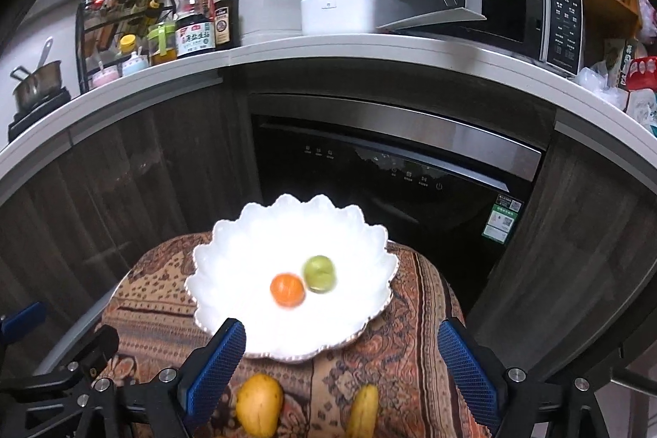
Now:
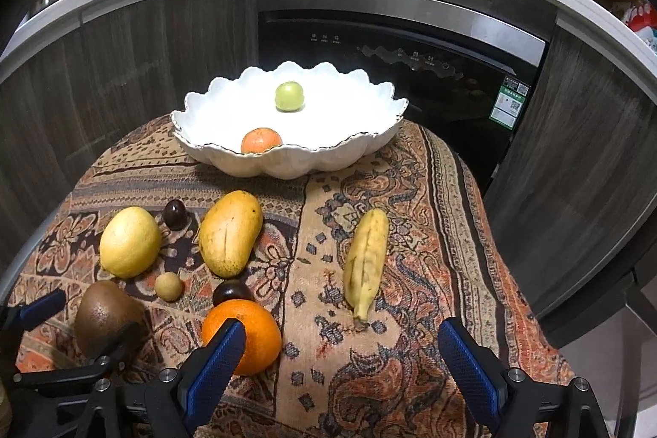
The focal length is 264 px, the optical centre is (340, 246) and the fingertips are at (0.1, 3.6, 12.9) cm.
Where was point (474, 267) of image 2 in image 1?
[447, 415]
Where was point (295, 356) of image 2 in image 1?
out of view
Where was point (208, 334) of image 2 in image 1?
out of view
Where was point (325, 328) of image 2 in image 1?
out of view
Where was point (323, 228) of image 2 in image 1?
[329, 397]
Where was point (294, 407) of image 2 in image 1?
out of view
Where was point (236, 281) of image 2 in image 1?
out of view
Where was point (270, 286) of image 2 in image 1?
out of view
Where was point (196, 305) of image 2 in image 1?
out of view
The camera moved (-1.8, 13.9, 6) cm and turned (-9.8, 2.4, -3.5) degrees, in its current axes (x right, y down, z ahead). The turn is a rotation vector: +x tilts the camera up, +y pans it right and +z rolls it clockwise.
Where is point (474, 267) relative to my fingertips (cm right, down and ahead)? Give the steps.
Match in image 1: (447, 415)
Lens distortion: too large to triangulate
Depth ≈ 21.4 cm
Right of the camera ≈ 12.1 cm
Down from the camera ≈ 1.9 cm
From the fingertips = (right, down, depth) − fingertips = (12.1, 1.9, 21.4) − (0.1, 3.6, 12.9) = (12.0, -1.7, 8.5) cm
If I closed now, would that point be between the fingertips? no
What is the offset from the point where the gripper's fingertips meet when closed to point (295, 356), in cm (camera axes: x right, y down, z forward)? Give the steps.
Match in image 1: out of view, so can't triangulate
Depth ≈ 15.7 cm
Right of the camera ≈ -2.9 cm
Down from the camera ≈ 7.0 cm
From the fingertips = (right, down, depth) − fingertips = (-2.9, 7.0, 15.7) − (0.1, 3.6, 12.9) = (-3.0, 3.4, 2.8) cm
If I closed now, would that point be between the fingertips? no
